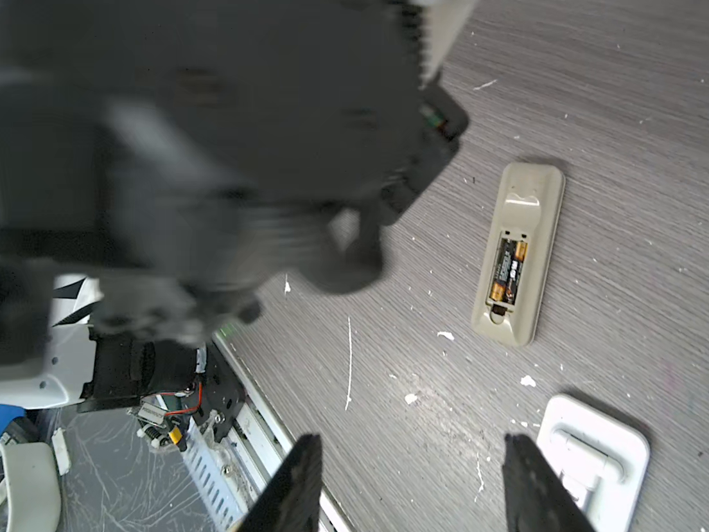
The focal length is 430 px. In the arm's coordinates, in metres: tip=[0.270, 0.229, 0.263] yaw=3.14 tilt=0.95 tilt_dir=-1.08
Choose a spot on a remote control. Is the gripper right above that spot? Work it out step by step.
Remote control: pixel (528, 192)
Spot straight below the gripper: (614, 392)
Offset right in the image ~ -0.038 m
Offset up in the image ~ 0.136 m
Image right, in the arm's axes = (cos(yaw), sin(yaw)) = (cos(3.14), sin(3.14)) = (-1.000, 0.002)
Image up, in the arm's axes = (-sin(yaw), cos(yaw)) = (-0.002, -1.000)
Move = offset right * image right + offset up * image up = -0.038 * (-1.000, 0.002) + 0.136 * (-0.002, -1.000) = (0.038, -0.136) m
Goal = tip + move = (0.270, 0.229) + (0.038, -0.136) = (0.308, 0.093) m
Length of the move = sqrt(0.038**2 + (-0.136)**2) = 0.141 m
Lined up (within 0.02 m)? 0.141 >= 0.02, so no
